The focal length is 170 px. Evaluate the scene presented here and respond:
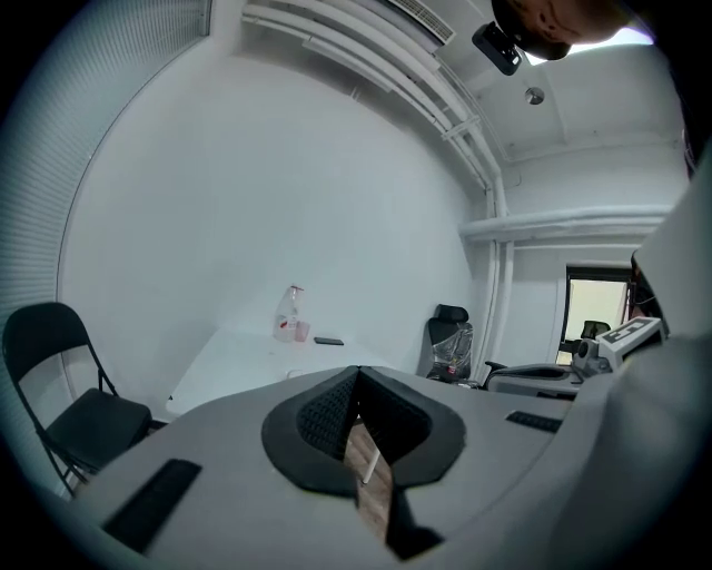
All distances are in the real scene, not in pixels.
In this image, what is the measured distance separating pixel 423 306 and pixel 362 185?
1.143 metres

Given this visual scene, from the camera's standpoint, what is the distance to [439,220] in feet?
5.136

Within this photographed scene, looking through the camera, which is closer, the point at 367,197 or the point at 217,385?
the point at 217,385

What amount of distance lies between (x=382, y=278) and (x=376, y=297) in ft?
0.469

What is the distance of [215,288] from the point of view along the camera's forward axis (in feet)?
2.190

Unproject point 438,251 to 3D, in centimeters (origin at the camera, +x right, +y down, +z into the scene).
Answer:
(81.9, -33.9, 156.9)

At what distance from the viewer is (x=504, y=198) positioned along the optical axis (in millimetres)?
1382

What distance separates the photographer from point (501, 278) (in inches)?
63.15

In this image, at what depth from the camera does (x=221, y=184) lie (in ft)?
2.065

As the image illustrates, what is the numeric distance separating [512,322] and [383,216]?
5.923 feet

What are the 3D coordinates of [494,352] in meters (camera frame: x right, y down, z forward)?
(1.520, 0.750, 1.479)

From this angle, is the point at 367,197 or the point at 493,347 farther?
the point at 493,347

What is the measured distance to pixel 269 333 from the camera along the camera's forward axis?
82.8 centimetres

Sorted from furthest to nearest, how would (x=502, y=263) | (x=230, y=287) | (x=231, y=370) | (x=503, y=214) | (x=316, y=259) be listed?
(x=502, y=263) > (x=503, y=214) > (x=316, y=259) > (x=230, y=287) > (x=231, y=370)

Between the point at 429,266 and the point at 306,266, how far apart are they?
3.728ft

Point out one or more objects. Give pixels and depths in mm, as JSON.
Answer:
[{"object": "distant table", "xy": [240, 354], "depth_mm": 545}]

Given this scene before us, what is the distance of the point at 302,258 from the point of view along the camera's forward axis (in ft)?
2.930

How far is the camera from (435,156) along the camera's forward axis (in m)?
1.529
